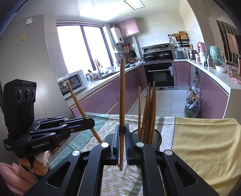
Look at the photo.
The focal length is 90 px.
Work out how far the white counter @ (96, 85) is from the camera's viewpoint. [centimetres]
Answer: approximately 107.2 centimetres
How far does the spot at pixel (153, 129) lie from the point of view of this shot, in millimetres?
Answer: approximately 225 millimetres
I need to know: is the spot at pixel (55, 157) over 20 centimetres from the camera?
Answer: yes
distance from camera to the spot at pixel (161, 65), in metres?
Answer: approximately 2.031 metres
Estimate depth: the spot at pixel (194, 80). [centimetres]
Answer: approximately 136.2 centimetres
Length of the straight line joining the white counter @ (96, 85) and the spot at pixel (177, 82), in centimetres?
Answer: approximately 206.3 centimetres
